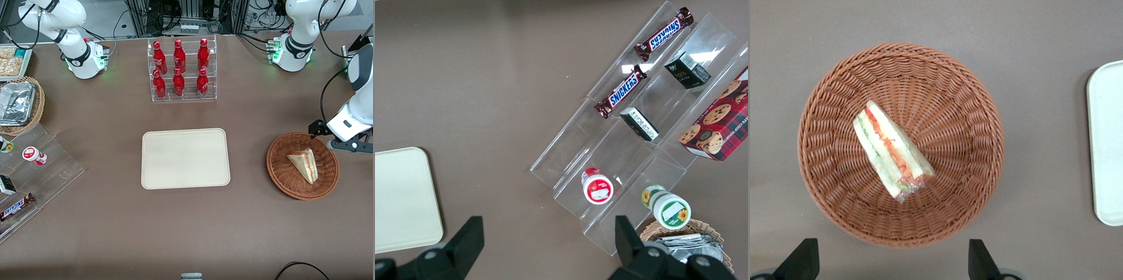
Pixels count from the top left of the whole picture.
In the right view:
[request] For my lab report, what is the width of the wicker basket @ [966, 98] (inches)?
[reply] 11 in
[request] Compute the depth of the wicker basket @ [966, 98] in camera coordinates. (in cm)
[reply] 36 cm
